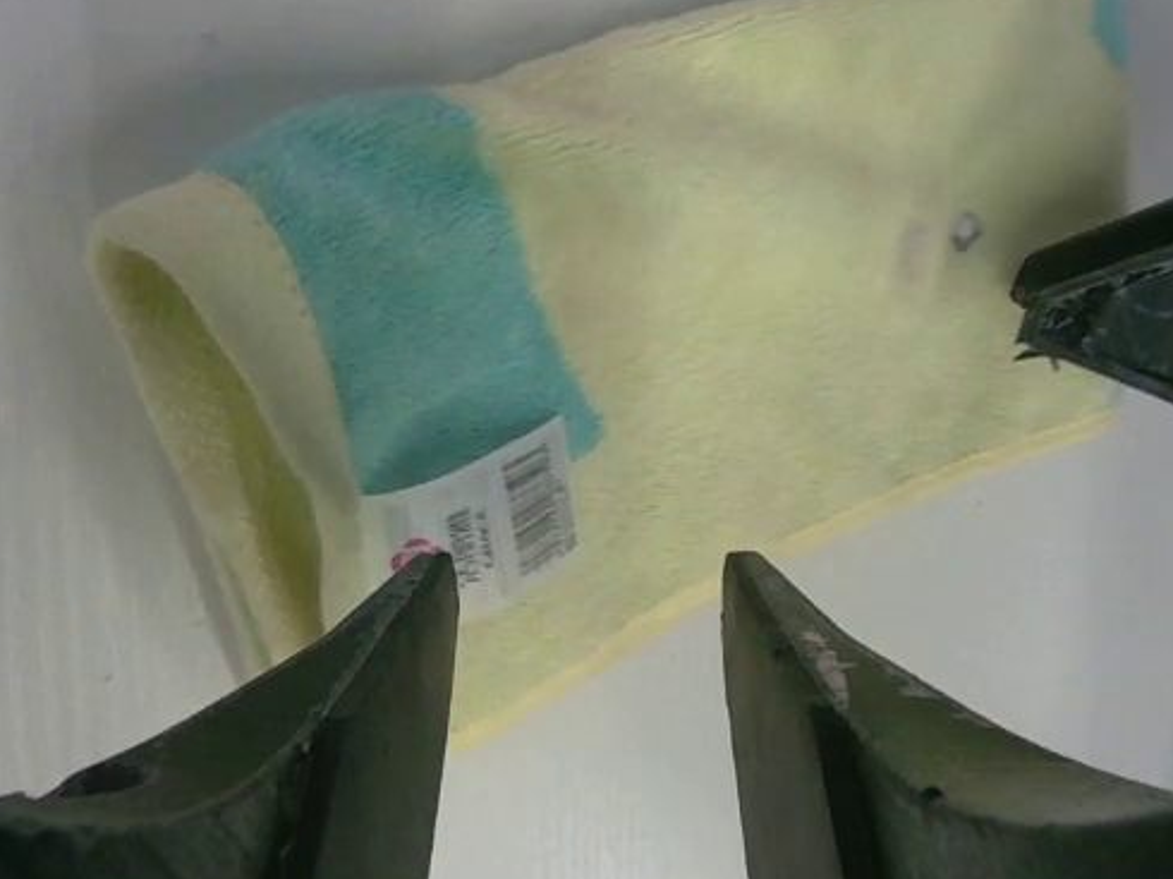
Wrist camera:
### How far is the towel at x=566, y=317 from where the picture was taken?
20.4cm

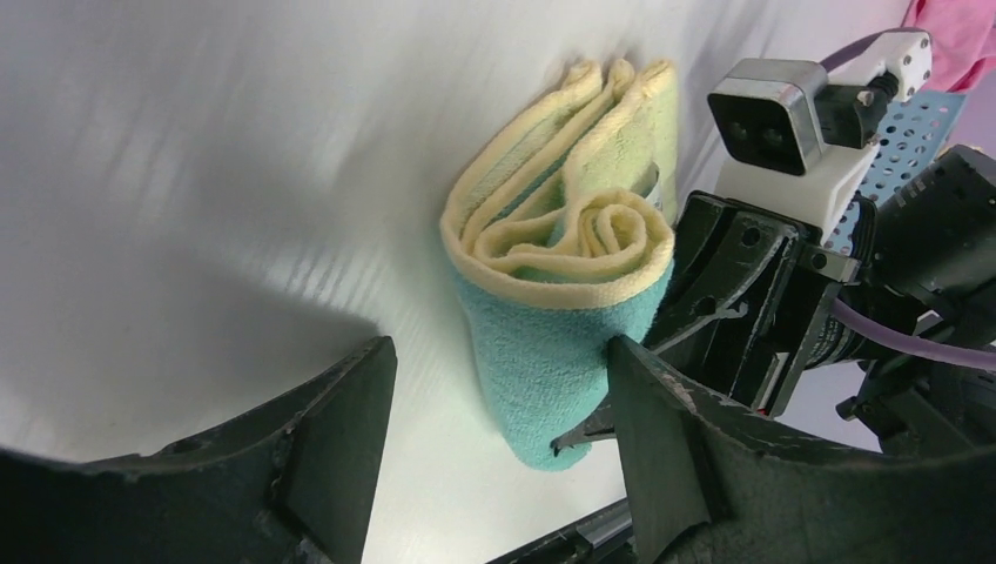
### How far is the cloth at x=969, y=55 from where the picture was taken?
55.7cm

